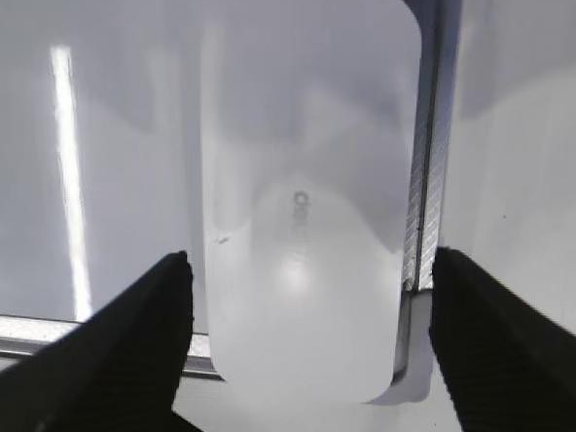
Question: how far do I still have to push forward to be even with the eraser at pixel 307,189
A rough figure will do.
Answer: The approach-axis offset between the TCP and the eraser at pixel 307,189 is 4 cm.

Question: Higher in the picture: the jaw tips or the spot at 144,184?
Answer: The spot at 144,184 is higher in the picture.

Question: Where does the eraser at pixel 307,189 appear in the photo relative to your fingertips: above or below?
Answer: The eraser at pixel 307,189 appears above the fingertips in the photo.

